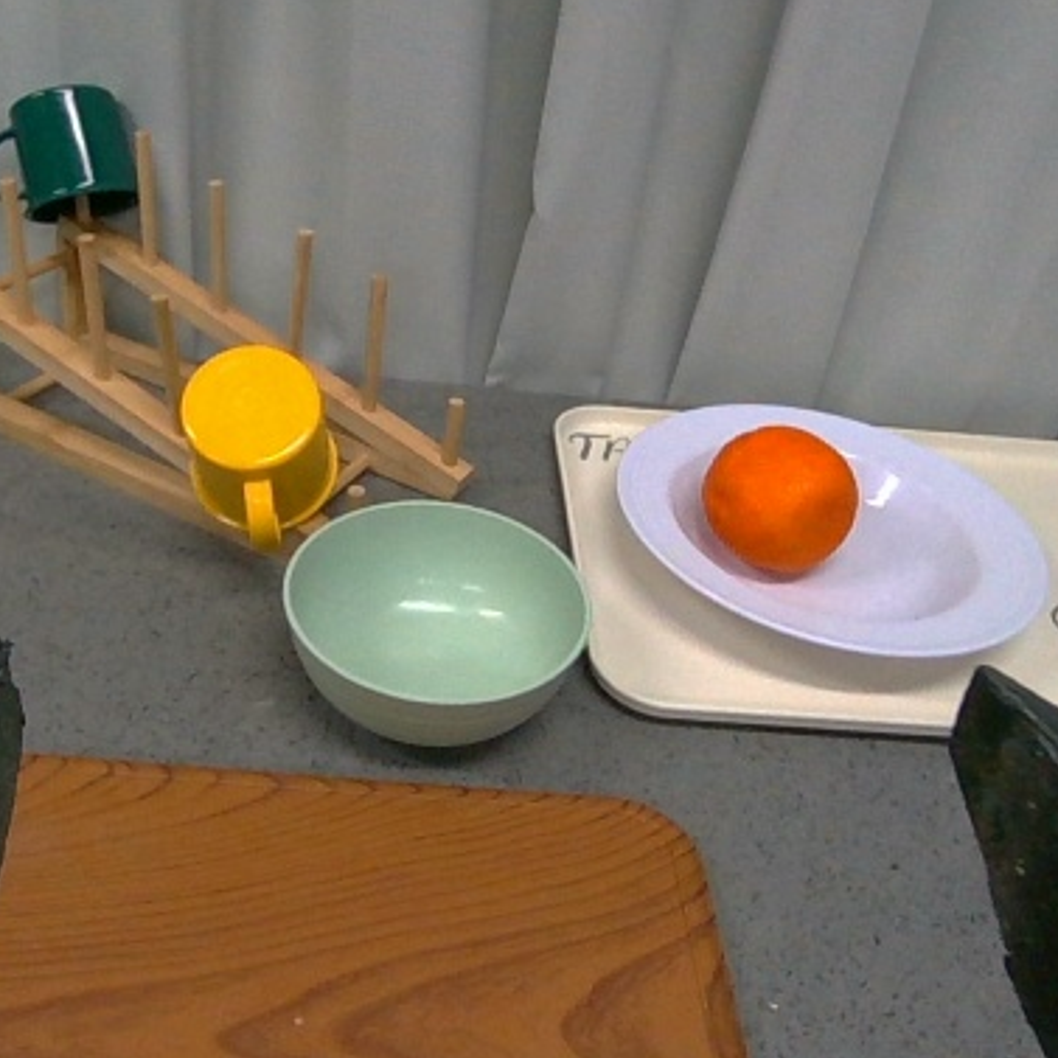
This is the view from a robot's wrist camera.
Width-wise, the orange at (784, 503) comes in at 7.9 cm.
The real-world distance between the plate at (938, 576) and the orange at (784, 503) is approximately 12.5 cm.
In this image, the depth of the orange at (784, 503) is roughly 56.7 cm.
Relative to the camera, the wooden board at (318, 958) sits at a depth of 39.4 cm.
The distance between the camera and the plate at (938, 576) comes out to 61.9 cm.
